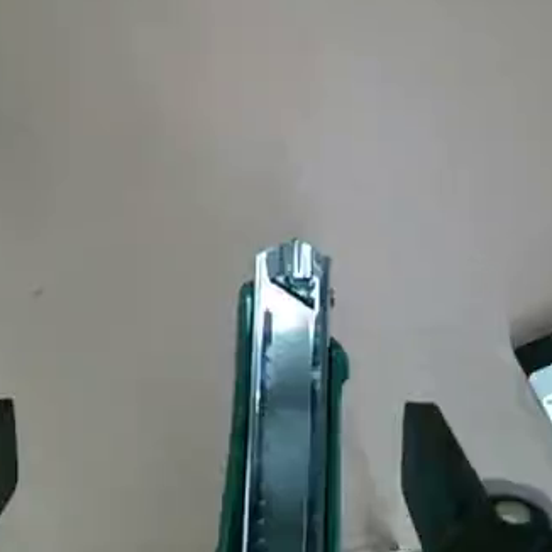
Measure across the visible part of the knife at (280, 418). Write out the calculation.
Real span ≈ 3.1 cm
Opposite edges: (233, 417), (340, 420)
Span in the image = √((340 − 233)² + (420 − 417)²) = 107 px
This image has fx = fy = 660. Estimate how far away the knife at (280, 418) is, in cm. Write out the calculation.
Depth = focal length × real span ÷ span in the image = 660 × 3.1 ÷ 107 = 19.1 cm
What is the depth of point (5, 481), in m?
0.133
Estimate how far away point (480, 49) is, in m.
0.482
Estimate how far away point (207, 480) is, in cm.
65.4
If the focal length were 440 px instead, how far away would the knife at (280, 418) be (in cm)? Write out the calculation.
Depth = focal length × real span ÷ span in the image = 440 × 3.1 ÷ 107 = 12.7 cm
